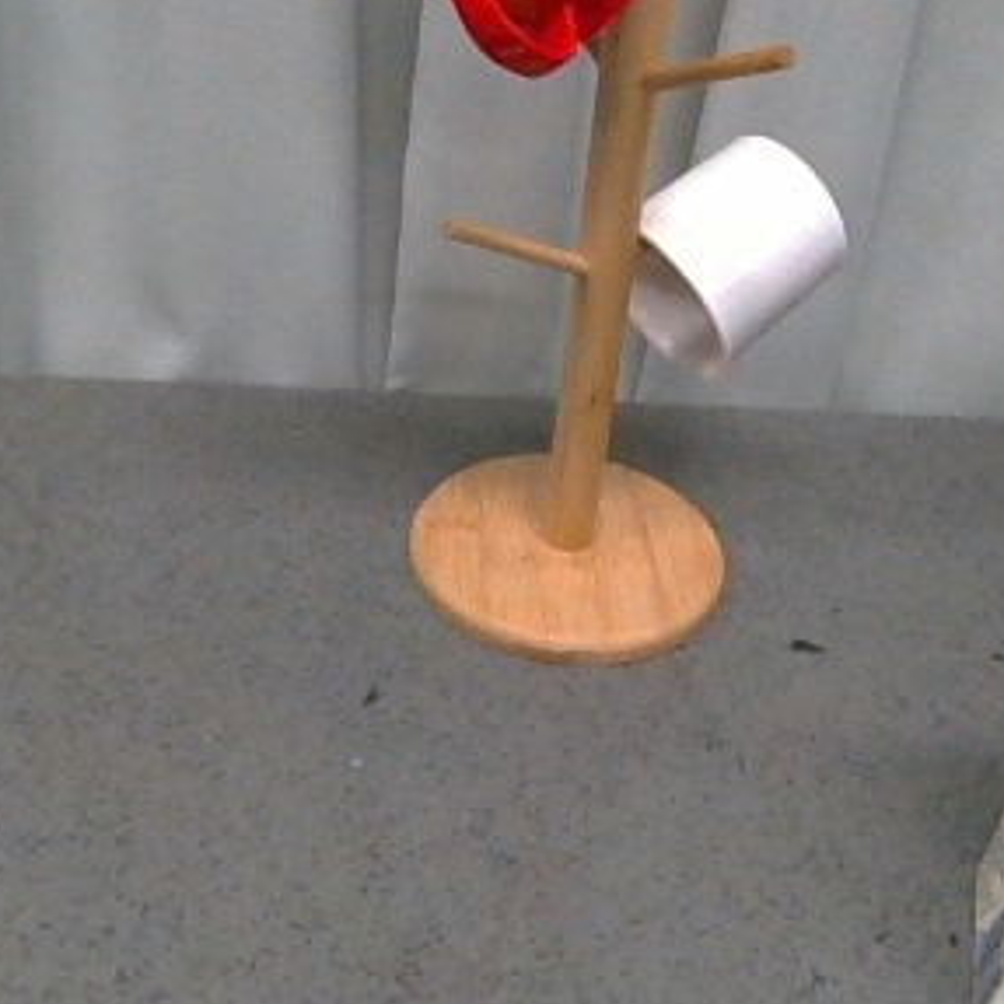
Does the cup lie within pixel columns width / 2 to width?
yes
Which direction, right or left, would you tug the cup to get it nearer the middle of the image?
left
